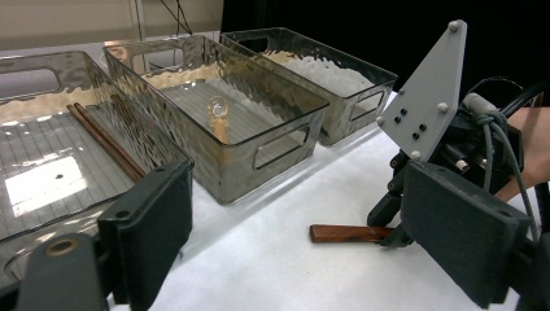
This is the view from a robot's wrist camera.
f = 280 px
Euclidean the spot at pixel (48, 128)–the wooden handle at (344, 233): 356 mm
camera depth of the wooden handle at (344, 233): 264 mm
more distant: the spot at pixel (68, 26) or the spot at pixel (184, 283): The spot at pixel (68, 26)
nearest pick (the spot at pixel (48, 128), the spot at pixel (319, 263)): The spot at pixel (319, 263)
3D dist the spot at pixel (68, 26) to the spot at pixel (522, 207): 1364 mm
